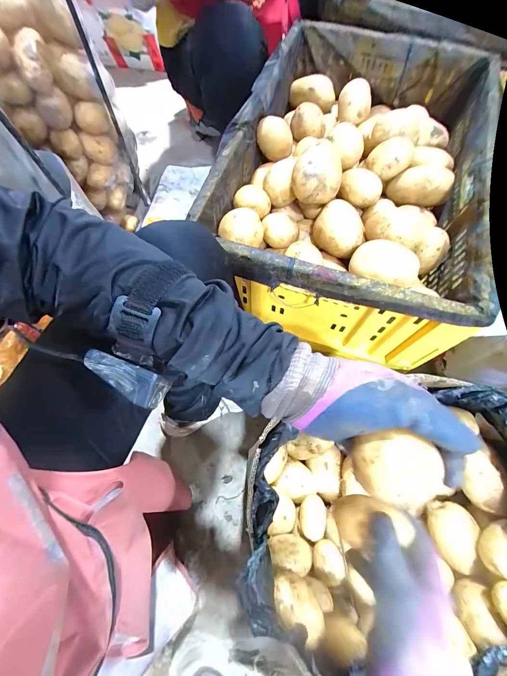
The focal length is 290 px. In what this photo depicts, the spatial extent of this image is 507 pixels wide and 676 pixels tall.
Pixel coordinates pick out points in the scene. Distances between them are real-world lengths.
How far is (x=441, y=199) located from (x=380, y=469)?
0.49 m

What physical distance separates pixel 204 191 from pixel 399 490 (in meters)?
0.41

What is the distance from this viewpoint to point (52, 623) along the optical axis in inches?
7.70

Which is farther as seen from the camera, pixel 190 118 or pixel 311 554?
pixel 190 118

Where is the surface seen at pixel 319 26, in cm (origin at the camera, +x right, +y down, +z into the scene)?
(12.3, -57.9, 54.4)

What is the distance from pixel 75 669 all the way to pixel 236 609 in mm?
412

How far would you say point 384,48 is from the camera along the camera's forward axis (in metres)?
0.57

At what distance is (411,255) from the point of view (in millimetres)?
397

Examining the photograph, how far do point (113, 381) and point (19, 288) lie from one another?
0.10 metres

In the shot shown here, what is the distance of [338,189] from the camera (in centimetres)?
47.1

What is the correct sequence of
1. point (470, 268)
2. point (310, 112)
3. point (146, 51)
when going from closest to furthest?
point (470, 268), point (310, 112), point (146, 51)

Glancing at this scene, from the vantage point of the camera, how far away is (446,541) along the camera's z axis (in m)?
0.49

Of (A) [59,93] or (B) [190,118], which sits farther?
(B) [190,118]

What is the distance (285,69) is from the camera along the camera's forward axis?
0.54 m

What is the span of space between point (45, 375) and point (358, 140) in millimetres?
580

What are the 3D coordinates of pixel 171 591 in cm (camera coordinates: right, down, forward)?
(-13.6, 42.4, 48.9)

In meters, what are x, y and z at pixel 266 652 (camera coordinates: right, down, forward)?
(0.025, 0.616, 0.573)

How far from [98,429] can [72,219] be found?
0.24 m

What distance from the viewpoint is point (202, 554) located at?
62.9 cm

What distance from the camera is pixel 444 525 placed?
0.50 metres

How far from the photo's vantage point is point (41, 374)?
309 mm

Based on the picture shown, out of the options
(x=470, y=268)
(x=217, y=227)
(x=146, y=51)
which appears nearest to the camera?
(x=470, y=268)

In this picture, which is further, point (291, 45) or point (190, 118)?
point (190, 118)
